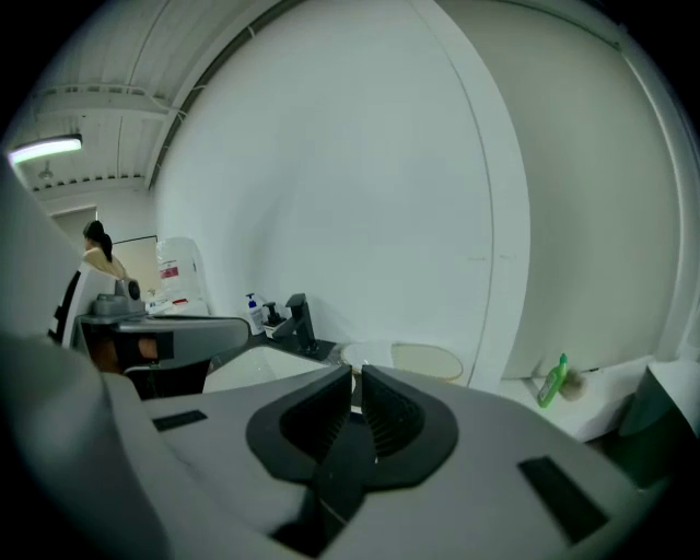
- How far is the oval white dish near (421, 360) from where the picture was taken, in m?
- Approximately 0.365 metres
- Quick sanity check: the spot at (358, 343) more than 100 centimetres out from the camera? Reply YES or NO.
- NO
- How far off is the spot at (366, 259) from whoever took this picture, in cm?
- Approximately 42.9 centimetres
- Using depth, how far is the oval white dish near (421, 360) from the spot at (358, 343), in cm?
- Approximately 19.2 centimetres
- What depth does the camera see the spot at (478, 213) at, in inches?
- Approximately 11.6 inches
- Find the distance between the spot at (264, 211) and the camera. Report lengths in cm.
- Approximately 53.6 centimetres
